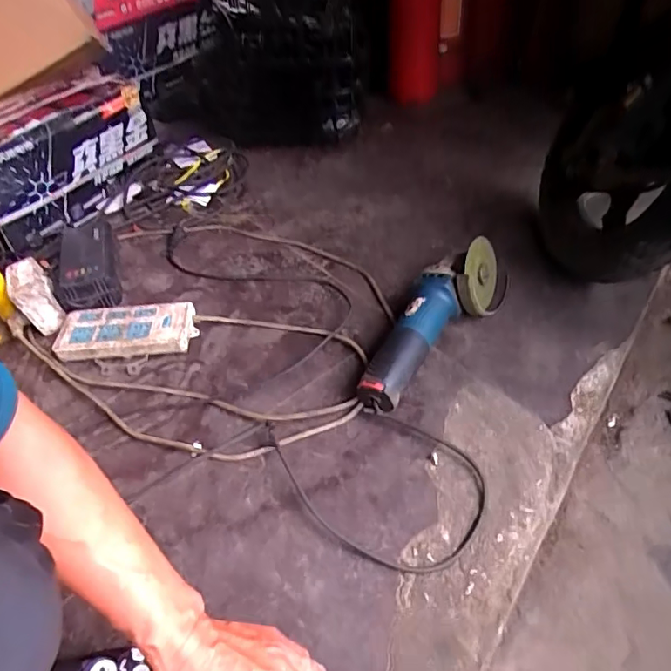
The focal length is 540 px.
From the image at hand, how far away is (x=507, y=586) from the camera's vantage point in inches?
20.58

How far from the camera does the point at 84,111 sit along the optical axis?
1.026 m

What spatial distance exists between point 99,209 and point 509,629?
1036 millimetres

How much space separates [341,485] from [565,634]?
267 millimetres

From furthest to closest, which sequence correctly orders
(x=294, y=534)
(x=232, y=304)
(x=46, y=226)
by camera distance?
(x=46, y=226), (x=232, y=304), (x=294, y=534)

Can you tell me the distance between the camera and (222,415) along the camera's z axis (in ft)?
2.295

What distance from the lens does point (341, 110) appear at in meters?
1.220

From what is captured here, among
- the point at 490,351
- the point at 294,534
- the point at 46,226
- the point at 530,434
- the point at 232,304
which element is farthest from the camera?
the point at 46,226

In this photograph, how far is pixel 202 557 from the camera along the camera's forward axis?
1.860 feet

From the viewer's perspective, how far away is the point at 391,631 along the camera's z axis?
1.621 feet

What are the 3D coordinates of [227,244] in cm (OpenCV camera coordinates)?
(-20.1, -17.0, 100.2)

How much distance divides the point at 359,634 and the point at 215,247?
0.717 m

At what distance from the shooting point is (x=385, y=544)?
21.81 inches

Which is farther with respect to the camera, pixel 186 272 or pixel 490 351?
pixel 186 272

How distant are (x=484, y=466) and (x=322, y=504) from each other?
185mm

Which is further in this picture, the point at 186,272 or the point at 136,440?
the point at 186,272

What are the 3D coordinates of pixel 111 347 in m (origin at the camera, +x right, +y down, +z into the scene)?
(-0.321, 0.017, 0.768)

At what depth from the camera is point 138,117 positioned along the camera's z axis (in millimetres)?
1117

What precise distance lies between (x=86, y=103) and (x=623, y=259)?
0.973 m

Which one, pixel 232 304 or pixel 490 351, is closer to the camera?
pixel 490 351

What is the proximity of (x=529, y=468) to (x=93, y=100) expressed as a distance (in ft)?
3.298

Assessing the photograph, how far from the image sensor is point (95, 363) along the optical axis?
779 mm

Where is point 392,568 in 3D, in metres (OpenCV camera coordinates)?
(0.057, 0.233, 0.535)
